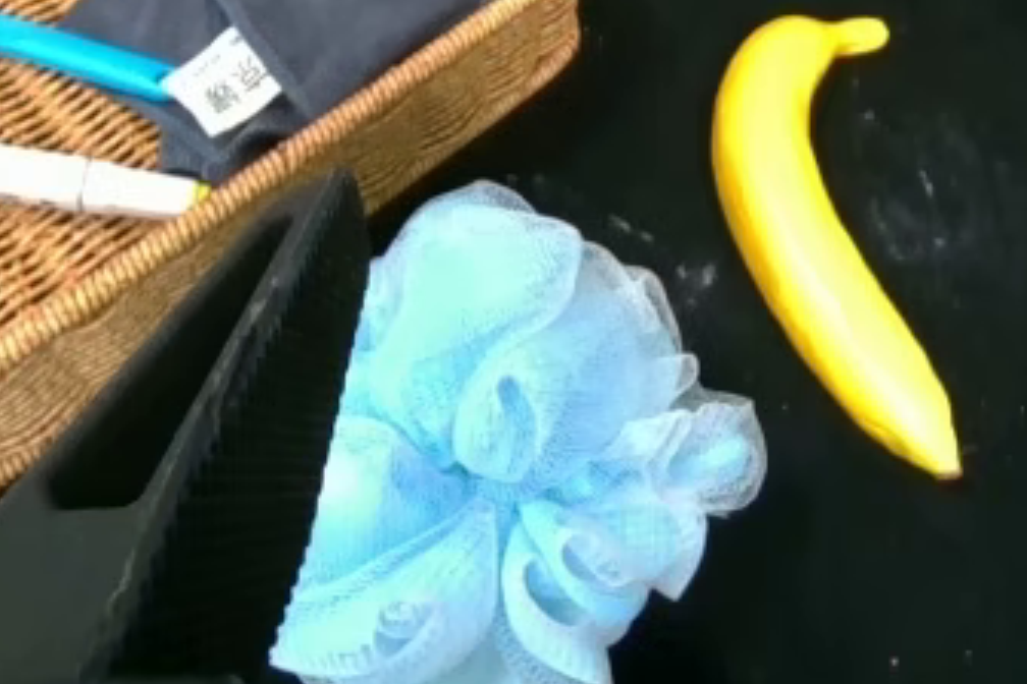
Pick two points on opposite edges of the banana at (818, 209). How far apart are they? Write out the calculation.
Actual span ≈ 15.4 cm
Endpoints: (785, 20), (855, 420)
Span in pixels = √((855 - 785)² + (420 - 20)²) = 406 px
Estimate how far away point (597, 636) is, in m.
0.23
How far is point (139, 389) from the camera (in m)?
0.09
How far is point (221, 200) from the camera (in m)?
0.28
